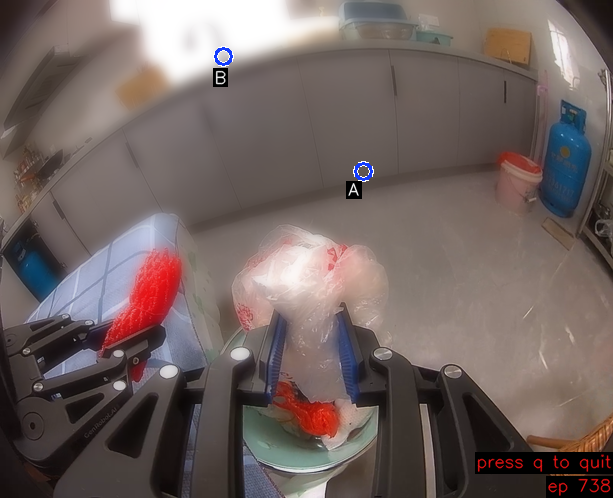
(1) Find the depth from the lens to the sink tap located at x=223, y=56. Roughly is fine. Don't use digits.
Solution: Nine hundred thirty millimetres
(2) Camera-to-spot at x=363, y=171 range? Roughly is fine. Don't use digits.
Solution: One thousand one hundred one millimetres
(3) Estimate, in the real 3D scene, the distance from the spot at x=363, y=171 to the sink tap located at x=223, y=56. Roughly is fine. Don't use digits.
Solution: One thousand thirty-eight millimetres
